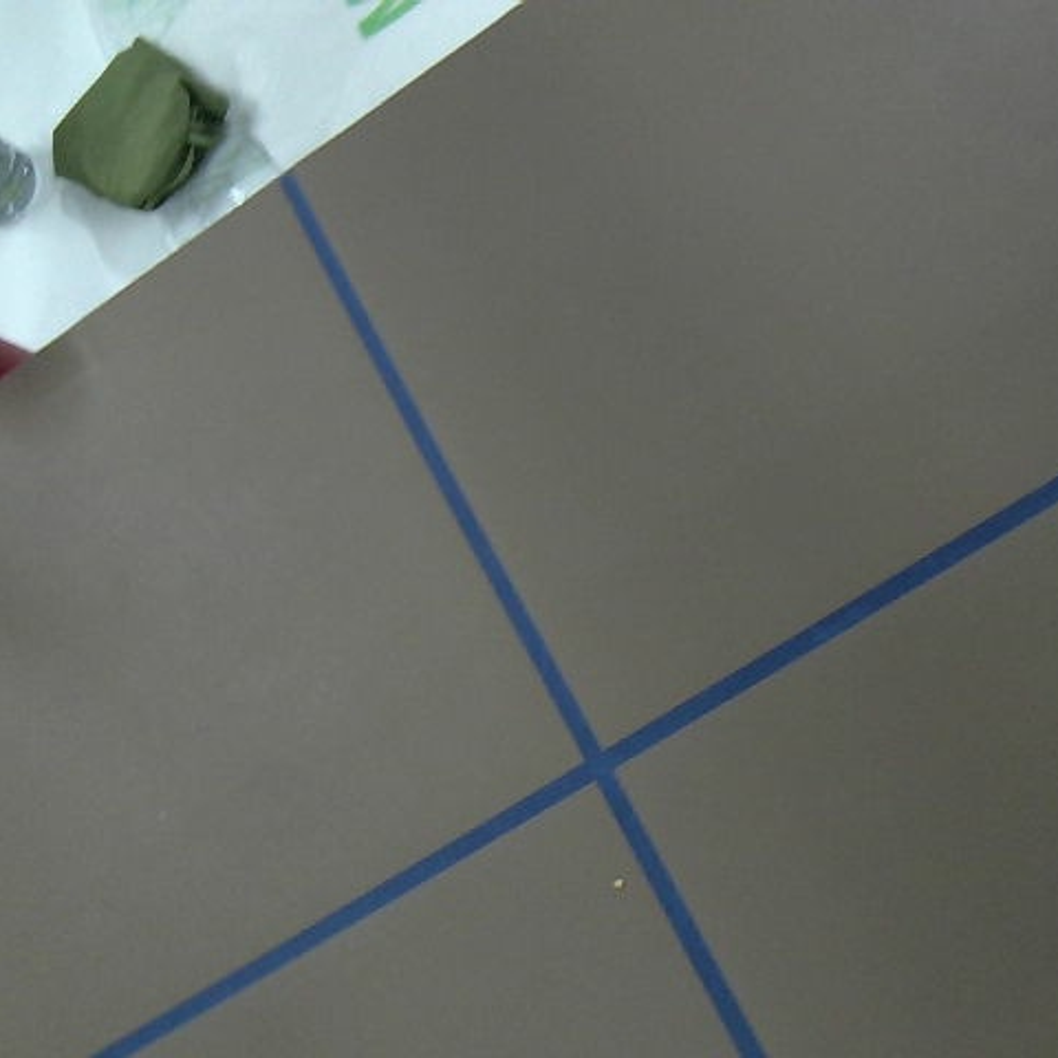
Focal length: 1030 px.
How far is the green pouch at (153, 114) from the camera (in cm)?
73.5
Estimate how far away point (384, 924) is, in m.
0.482
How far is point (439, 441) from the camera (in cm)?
53.3
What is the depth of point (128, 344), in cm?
60.8
